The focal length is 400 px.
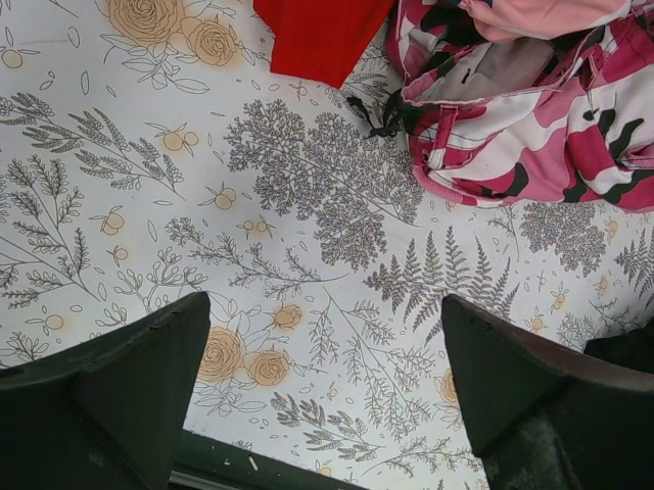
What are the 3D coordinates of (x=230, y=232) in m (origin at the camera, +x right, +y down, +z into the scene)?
(-0.065, -0.011, 0.264)

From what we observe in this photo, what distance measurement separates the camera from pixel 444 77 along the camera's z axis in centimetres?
26.7

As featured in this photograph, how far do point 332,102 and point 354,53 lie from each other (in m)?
0.034

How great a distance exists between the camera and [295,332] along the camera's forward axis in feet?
0.950

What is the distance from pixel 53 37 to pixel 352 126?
18.4 cm

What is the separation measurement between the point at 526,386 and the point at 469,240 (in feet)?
0.871

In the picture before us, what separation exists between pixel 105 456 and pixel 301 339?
0.703ft

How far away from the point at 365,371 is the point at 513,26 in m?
0.253

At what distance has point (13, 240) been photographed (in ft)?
0.728

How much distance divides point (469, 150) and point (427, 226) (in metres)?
0.076

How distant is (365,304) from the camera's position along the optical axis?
0.307 m

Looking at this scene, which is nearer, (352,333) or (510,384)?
(510,384)

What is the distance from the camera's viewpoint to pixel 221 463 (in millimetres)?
286

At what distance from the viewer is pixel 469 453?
0.365 metres

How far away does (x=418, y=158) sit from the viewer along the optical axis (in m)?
0.278

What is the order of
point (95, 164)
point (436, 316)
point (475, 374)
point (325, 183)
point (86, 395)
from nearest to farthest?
point (86, 395)
point (475, 374)
point (95, 164)
point (325, 183)
point (436, 316)

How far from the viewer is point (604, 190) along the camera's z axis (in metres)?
0.327

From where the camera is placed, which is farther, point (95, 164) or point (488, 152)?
point (488, 152)

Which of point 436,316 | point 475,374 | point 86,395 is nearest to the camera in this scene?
point 86,395

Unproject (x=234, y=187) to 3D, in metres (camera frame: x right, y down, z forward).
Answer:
(-0.062, -0.040, 0.262)

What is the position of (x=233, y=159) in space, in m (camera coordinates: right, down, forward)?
(-0.062, -0.058, 0.259)

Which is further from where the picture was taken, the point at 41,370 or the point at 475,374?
the point at 475,374

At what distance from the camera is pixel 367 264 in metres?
0.304
